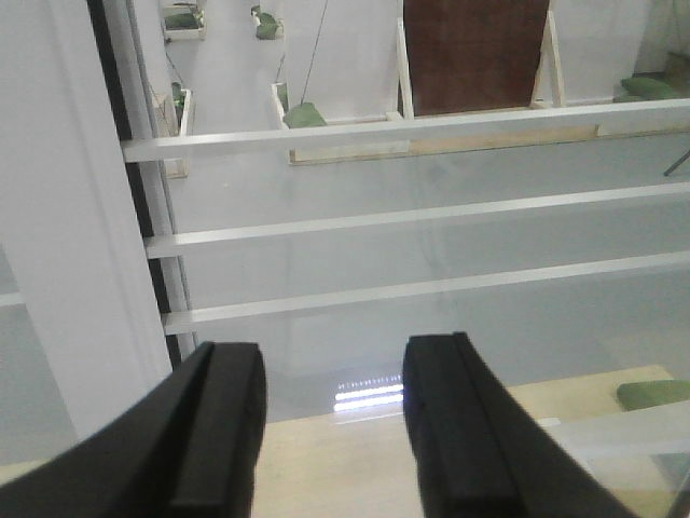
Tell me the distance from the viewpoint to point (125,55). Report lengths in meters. 0.298 m
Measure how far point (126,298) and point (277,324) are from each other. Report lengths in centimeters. 10.6 cm
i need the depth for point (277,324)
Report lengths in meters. 0.394 m
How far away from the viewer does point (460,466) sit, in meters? 0.075 m
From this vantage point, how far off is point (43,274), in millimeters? 334 mm
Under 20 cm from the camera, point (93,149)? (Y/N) N
